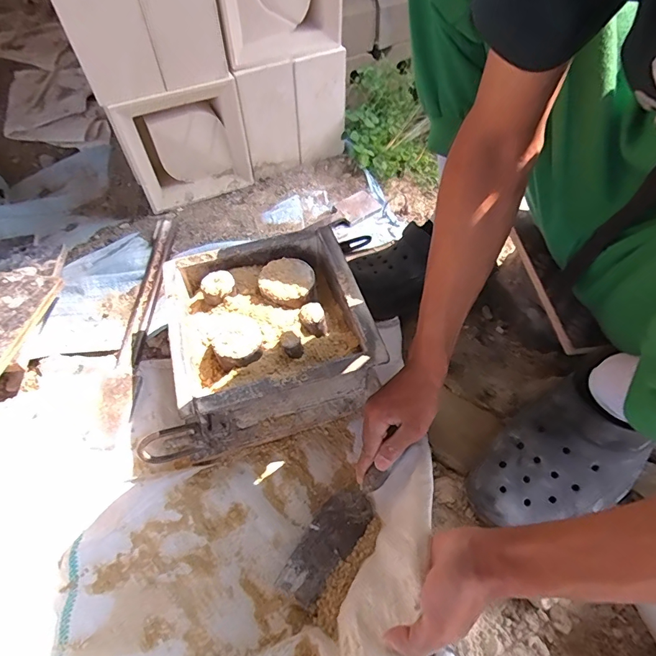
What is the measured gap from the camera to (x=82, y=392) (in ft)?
1.841

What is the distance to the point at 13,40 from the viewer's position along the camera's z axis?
119.5cm

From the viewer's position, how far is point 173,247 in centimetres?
71.5

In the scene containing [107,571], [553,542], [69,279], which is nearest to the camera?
[553,542]

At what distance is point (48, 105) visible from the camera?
0.988 meters

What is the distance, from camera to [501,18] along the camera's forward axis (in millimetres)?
287

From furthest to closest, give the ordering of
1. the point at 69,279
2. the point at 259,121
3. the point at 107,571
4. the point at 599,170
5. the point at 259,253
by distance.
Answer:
1. the point at 259,121
2. the point at 69,279
3. the point at 259,253
4. the point at 107,571
5. the point at 599,170

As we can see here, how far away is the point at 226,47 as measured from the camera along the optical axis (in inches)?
25.04

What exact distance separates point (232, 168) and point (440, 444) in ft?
2.043

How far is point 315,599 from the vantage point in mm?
427

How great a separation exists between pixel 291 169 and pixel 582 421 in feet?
2.252

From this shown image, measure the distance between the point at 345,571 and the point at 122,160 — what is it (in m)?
0.869

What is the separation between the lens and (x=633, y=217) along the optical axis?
34.6 centimetres

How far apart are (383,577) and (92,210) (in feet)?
2.552

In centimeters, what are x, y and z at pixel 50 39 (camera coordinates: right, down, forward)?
(-81.5, -84.7, 120.5)

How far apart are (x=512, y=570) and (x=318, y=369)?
252mm

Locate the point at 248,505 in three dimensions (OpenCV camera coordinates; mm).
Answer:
(-95, 211, 489)

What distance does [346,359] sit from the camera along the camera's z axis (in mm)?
465

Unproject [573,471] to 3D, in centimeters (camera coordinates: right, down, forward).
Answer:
(24.5, 14.3, 40.9)

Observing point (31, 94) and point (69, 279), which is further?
point (31, 94)

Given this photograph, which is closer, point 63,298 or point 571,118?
point 571,118

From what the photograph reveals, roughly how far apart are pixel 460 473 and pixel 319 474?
0.561ft

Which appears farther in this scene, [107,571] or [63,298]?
[63,298]
